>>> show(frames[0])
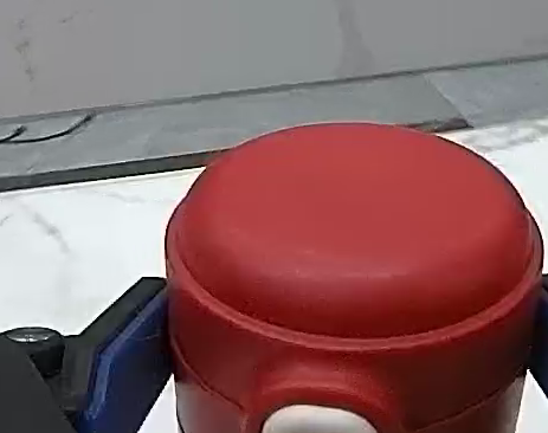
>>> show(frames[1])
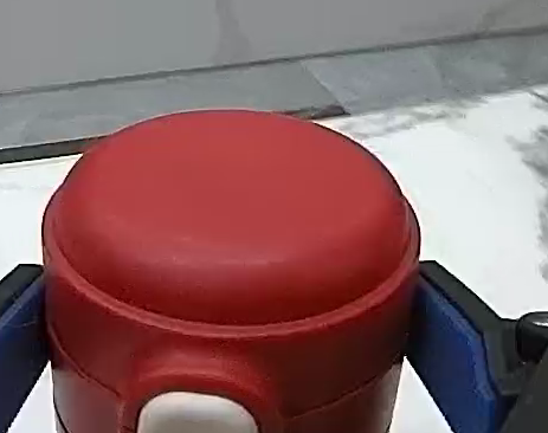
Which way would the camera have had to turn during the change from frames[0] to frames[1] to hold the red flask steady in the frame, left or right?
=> left
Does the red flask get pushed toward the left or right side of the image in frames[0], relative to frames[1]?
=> right
